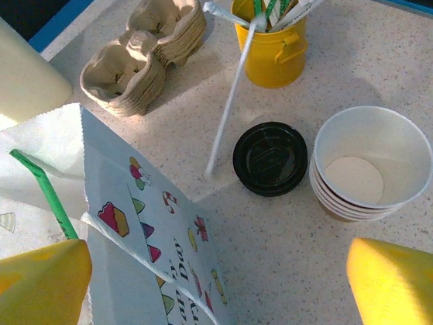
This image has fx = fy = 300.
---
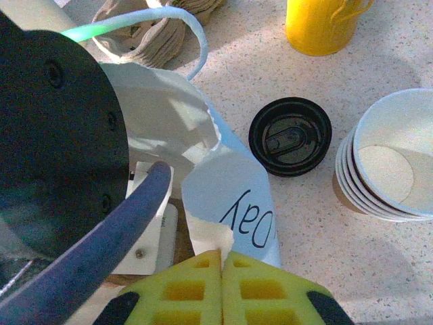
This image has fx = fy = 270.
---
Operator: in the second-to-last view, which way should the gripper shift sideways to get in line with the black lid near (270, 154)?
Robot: right
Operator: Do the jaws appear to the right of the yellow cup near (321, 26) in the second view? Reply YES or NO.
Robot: NO
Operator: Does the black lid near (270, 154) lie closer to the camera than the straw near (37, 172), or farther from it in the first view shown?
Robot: farther
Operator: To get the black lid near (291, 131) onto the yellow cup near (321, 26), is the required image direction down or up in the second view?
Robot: up
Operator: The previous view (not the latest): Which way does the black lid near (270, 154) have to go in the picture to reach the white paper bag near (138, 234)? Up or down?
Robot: down
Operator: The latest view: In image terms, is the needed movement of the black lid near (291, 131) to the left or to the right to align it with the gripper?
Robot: left
